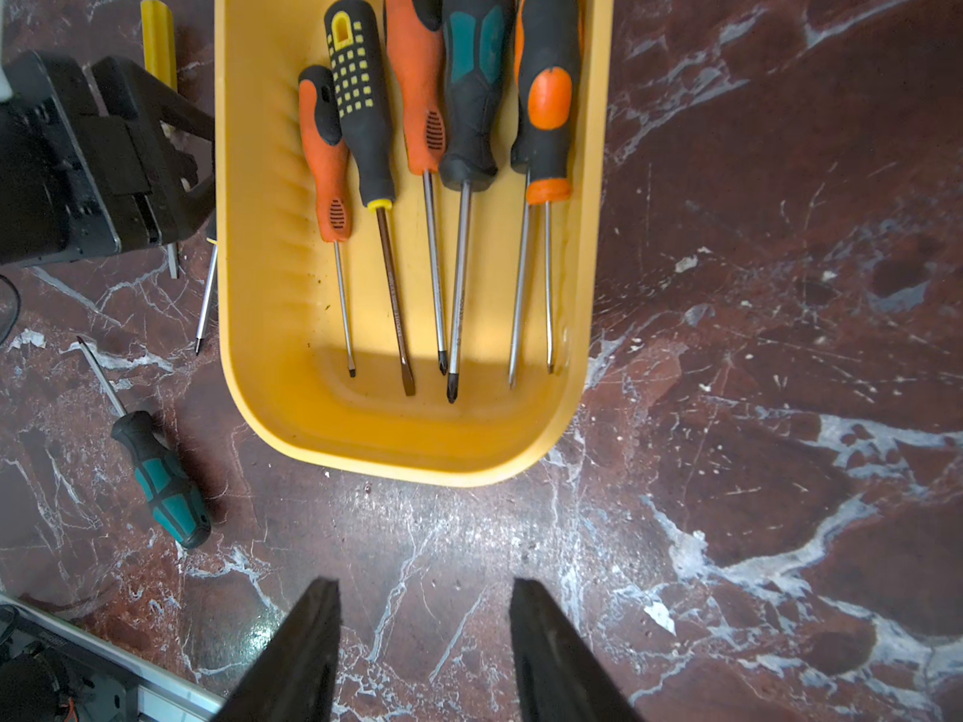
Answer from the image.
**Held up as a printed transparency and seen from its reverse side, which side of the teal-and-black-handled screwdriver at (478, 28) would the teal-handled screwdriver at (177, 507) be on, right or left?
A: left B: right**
B

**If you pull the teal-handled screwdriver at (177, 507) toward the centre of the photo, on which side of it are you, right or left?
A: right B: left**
A

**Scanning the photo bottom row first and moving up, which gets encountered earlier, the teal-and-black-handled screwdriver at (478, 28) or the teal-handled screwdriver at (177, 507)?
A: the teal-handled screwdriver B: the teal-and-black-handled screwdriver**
A

